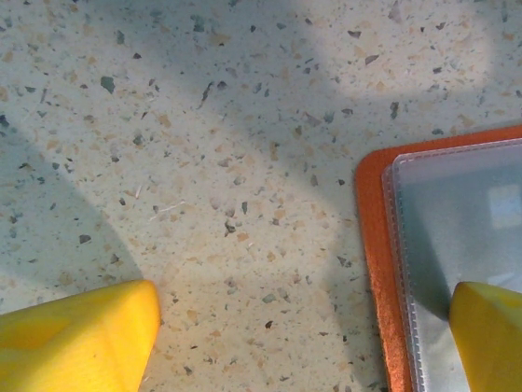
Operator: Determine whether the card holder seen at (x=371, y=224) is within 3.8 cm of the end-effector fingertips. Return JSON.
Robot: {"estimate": true}
